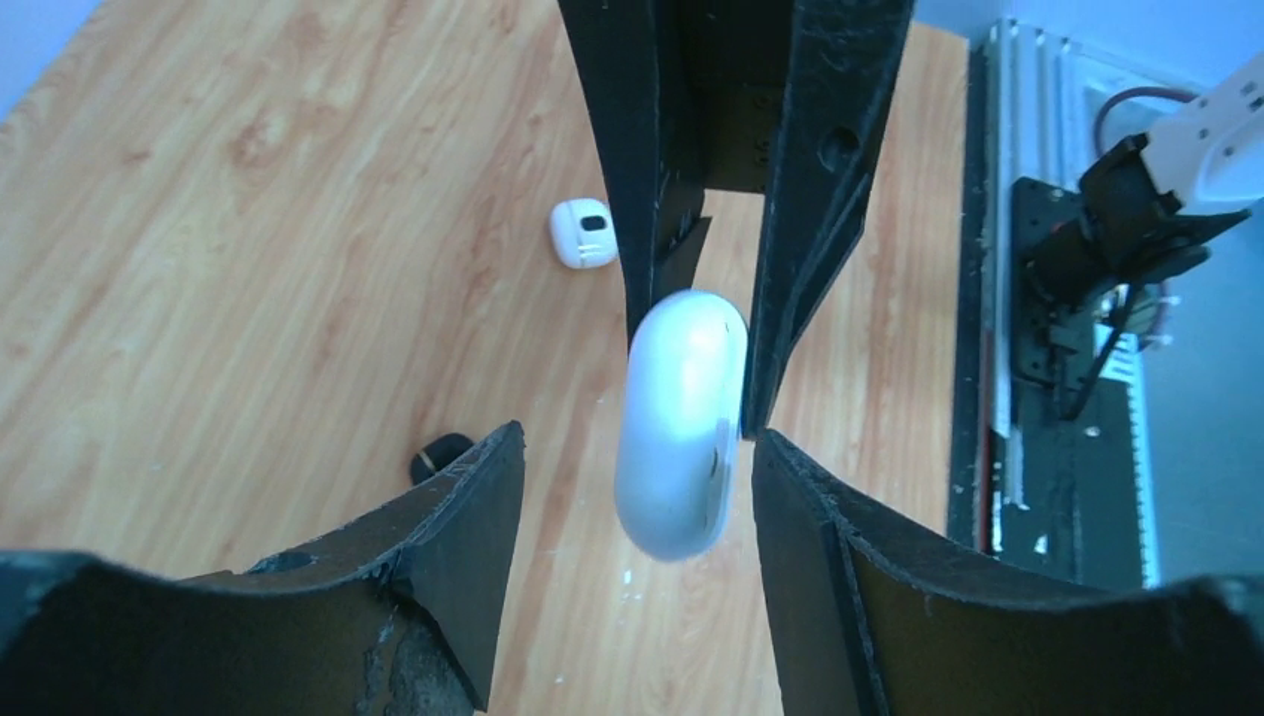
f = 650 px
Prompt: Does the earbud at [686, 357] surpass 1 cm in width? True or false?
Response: true

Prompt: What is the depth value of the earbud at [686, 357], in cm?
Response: 14.7

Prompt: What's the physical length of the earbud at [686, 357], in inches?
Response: 2.6

